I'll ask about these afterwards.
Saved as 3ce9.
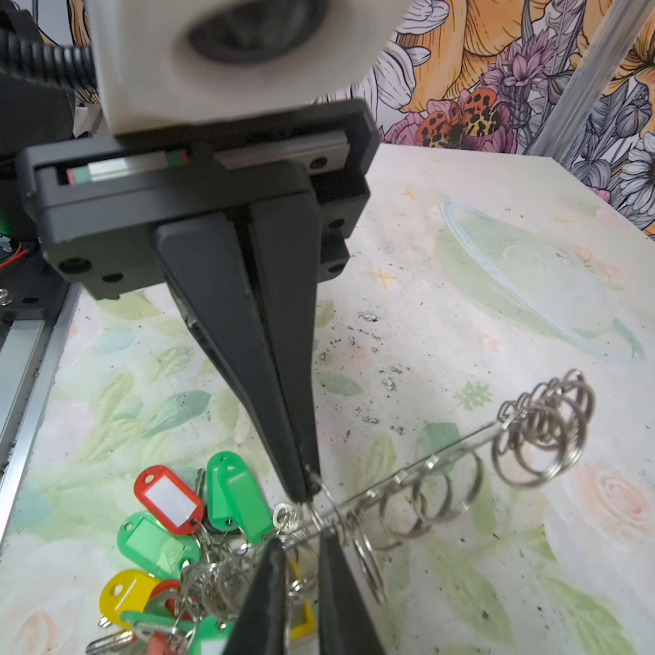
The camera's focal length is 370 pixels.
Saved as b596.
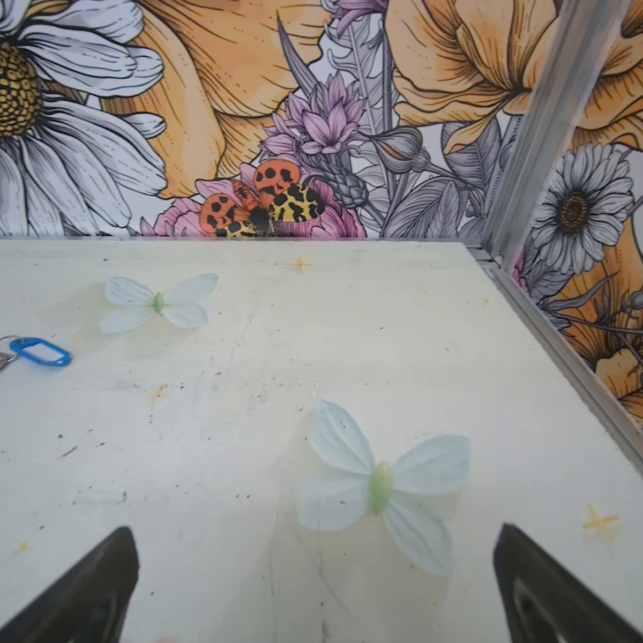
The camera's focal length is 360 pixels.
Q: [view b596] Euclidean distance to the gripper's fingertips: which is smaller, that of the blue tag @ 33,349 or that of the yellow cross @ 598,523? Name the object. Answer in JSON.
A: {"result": "yellow cross"}
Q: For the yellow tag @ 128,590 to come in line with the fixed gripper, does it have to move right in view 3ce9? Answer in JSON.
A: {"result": true}
